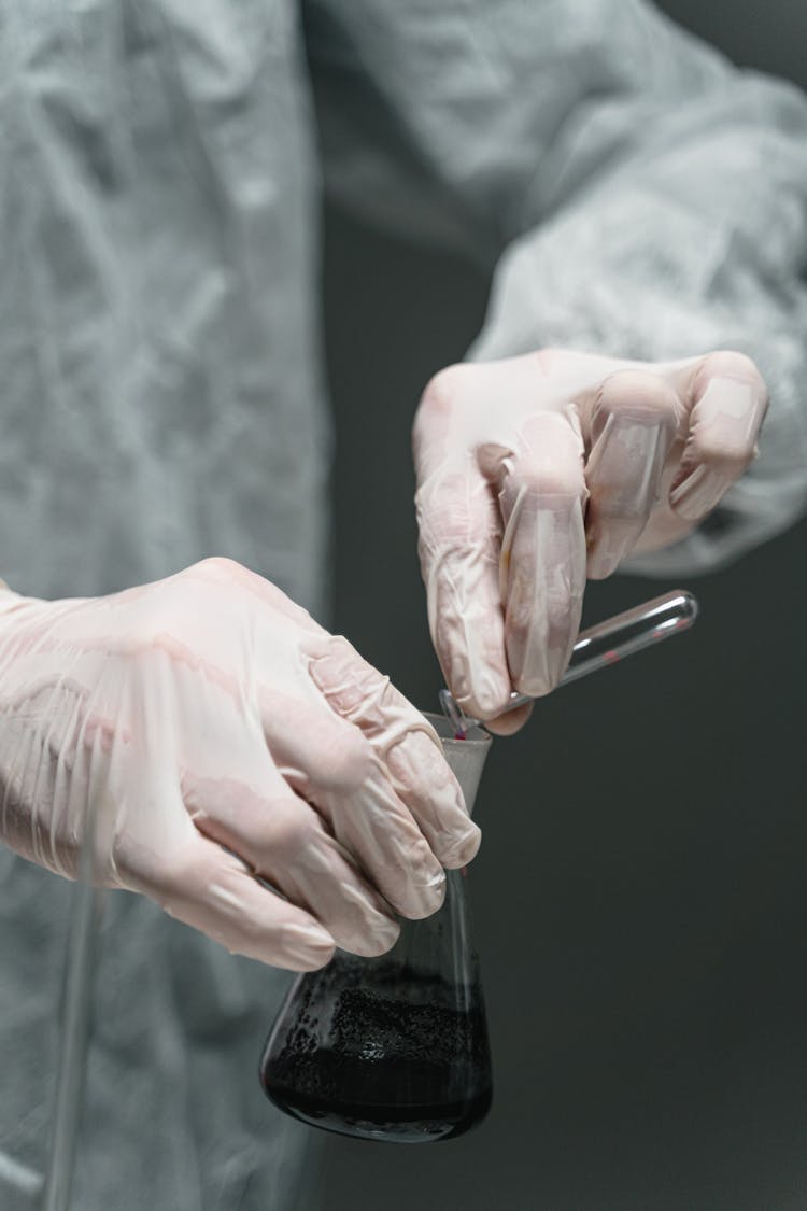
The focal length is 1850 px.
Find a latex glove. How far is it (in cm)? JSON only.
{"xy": [560, 495], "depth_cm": 49.1}
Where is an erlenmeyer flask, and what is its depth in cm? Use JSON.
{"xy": [395, 1019], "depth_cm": 43.2}
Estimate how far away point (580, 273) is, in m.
0.653
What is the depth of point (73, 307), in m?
0.610
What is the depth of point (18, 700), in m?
0.448
